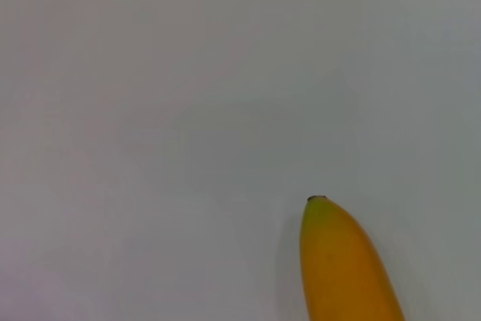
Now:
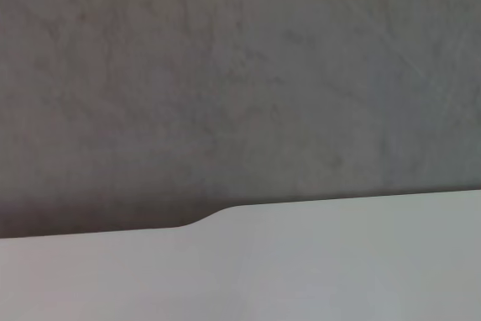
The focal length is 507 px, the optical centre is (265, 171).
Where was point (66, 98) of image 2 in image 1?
out of view
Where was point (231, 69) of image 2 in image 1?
out of view
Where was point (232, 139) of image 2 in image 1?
out of view
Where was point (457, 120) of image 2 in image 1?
out of view
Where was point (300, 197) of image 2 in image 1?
out of view
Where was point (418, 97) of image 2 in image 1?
out of view
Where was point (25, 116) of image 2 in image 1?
out of view
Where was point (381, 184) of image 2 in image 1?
out of view
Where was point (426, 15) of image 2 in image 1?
out of view
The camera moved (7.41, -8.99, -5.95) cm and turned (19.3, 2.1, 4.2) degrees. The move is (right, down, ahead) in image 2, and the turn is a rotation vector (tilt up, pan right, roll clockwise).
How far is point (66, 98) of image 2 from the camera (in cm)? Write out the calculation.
Match in image 1: out of view, so can't triangulate
Depth by eye ≈ 45.2 cm
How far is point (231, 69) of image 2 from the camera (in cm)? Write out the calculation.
Match in image 1: out of view, so can't triangulate
Depth by eye ≈ 41.4 cm
